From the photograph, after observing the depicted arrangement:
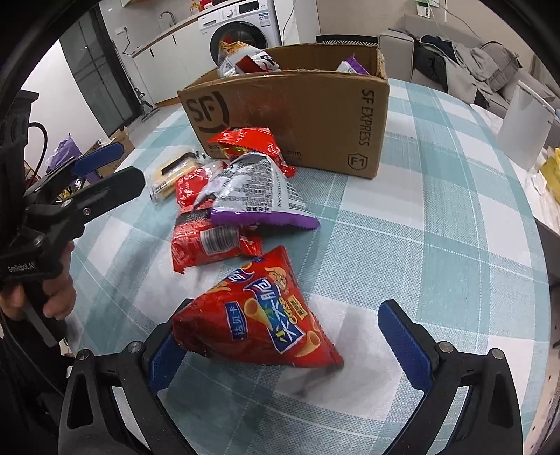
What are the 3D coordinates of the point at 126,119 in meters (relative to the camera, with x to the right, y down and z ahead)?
(-2.143, -1.614, 1.849)

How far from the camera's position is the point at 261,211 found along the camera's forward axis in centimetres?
13.7

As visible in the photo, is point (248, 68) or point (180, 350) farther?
point (248, 68)

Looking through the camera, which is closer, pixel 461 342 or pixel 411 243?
pixel 461 342

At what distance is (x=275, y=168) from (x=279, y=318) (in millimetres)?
101

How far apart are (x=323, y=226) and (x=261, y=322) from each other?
0.365 feet

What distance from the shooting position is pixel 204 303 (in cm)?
9.3

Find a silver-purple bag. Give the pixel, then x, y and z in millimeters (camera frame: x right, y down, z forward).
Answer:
(252, 193), at (-23, -31, 132)

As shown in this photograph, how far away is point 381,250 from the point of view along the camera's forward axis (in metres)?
0.165

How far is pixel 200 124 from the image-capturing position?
21.1 cm

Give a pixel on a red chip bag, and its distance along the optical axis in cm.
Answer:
[259,322], 9.6 cm

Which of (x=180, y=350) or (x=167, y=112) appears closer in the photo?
(x=180, y=350)

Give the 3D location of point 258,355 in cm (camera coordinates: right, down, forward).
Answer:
(-1.6, 5.6, 9.7)

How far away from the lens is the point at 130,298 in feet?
0.570

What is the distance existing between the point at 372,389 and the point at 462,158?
0.993 ft

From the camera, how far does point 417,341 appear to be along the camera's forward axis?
69 mm

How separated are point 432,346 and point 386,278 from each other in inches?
3.63

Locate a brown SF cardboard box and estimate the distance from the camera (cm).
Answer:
[298,105], 15.7 cm

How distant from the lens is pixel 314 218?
178mm

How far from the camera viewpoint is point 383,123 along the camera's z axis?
0.472ft
